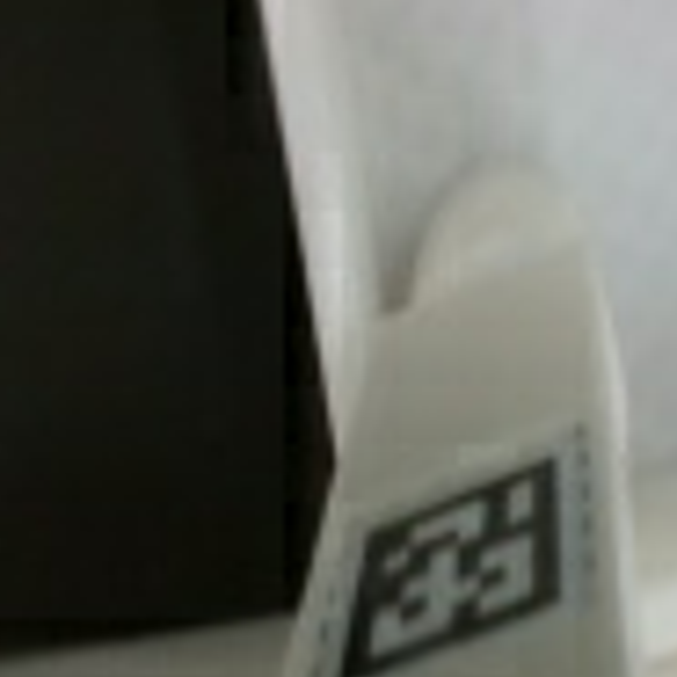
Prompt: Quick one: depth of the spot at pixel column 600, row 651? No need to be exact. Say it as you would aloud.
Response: ninety-one millimetres

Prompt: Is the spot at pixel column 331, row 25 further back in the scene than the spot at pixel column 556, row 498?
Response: yep

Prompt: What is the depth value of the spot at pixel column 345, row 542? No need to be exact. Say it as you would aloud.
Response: one hundred twenty-two millimetres

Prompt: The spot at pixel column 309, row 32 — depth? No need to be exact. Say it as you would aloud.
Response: one hundred sixty-one millimetres

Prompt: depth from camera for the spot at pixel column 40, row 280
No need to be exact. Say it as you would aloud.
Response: two hundred millimetres

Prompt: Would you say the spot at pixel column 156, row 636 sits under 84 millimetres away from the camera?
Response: nope

